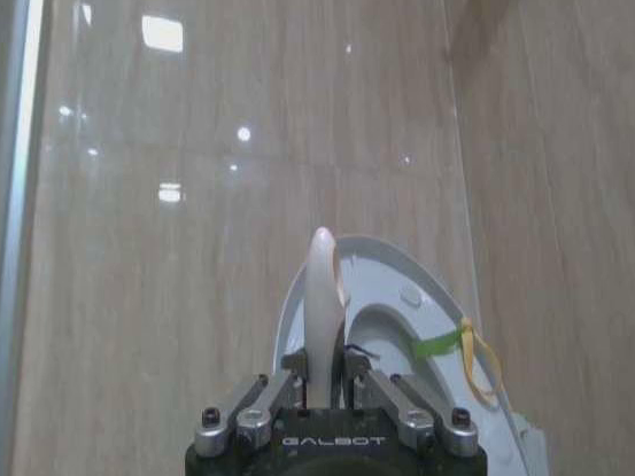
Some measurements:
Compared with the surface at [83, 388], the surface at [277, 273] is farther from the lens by 18.7 centimeters.
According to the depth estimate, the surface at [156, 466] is 68.5 centimeters from the camera.
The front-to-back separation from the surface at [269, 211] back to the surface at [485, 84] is 17.0 centimeters.
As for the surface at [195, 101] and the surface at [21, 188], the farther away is the surface at [195, 101].
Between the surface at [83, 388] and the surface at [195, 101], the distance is 52.4 centimeters.
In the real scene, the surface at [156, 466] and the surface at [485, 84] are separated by 107.8 centimeters, point to point.
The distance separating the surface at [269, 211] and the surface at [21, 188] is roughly 49.6 centimeters.
